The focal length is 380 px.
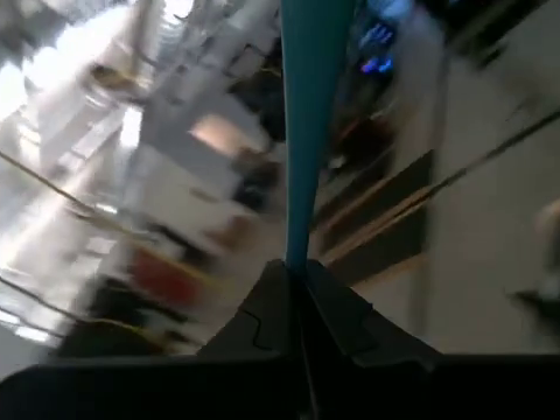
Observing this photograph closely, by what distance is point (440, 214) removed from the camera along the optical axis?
85.36 inches

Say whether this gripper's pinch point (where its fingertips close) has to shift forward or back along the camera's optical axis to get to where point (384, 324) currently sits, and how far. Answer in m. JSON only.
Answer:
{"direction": "back", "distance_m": 0.041}

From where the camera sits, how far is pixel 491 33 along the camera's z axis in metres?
0.779

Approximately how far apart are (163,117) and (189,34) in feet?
3.762

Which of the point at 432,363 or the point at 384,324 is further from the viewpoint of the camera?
the point at 384,324

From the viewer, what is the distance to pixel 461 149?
2341mm

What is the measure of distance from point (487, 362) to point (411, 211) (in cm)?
256.8

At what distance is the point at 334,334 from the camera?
0.069 m

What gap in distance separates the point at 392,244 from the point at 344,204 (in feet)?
3.813

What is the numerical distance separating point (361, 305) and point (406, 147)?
318.7 centimetres

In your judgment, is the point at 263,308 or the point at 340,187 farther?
the point at 340,187

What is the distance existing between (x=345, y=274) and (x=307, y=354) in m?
2.776

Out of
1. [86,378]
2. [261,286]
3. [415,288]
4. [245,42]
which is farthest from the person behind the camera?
[245,42]

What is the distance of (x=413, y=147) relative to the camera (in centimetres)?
295.4

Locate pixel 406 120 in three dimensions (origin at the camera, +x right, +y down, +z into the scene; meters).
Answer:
(1.107, -0.782, 3.358)

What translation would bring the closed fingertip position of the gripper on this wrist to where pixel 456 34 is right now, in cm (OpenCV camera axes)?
(36.5, -38.9, 69.6)

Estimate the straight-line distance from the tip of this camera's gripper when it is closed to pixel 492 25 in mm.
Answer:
858

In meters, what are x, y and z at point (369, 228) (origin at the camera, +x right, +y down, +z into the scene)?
(0.669, 0.137, 2.876)

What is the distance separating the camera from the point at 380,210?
9.459 feet

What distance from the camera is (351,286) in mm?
2619

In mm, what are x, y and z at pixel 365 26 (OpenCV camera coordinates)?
(1085, -2334, 4843)

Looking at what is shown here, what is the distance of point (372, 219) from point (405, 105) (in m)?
1.341

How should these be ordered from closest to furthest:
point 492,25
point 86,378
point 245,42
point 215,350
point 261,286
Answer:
point 86,378, point 215,350, point 261,286, point 492,25, point 245,42

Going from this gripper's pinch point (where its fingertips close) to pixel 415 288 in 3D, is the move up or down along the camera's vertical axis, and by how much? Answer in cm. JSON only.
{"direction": "down", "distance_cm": 39.1}

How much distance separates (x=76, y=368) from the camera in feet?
0.109

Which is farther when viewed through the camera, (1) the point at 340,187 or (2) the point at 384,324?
(1) the point at 340,187

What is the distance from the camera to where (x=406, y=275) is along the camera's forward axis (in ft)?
6.984
